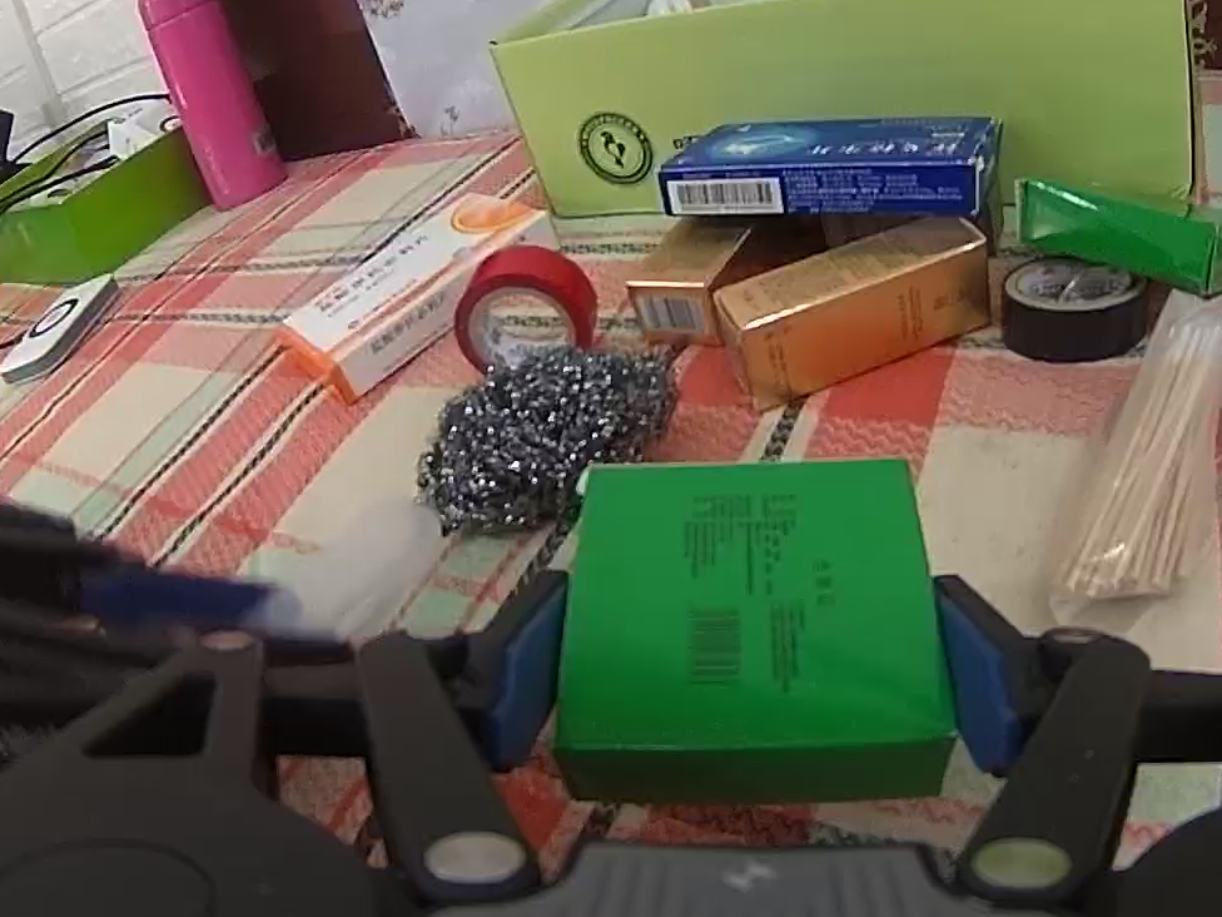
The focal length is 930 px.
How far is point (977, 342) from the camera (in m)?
0.278
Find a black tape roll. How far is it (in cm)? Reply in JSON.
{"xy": [1059, 307], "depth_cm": 25.5}
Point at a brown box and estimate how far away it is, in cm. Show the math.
Position in the image: (809, 325)
Opposite edges: (730, 353), (987, 259)
Size in the image = √((987 − 730)² + (353 − 259)²) = 274 px
Actual size ≈ 8.2 cm
Depth = focal length × actual size / size in the image = 930 × 8.2 / 274 = 27.8 cm
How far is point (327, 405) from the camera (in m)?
0.337
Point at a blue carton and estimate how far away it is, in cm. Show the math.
Position in the image: (803, 165)
Opposite edges: (661, 167), (994, 167)
Size in the image = 994 − 661 = 333 px
Actual size ≈ 11.2 cm
Depth = focal length × actual size / size in the image = 930 × 11.2 / 333 = 31.3 cm
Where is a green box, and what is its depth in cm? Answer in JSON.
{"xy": [754, 613], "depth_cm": 12.7}
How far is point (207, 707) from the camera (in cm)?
7.7
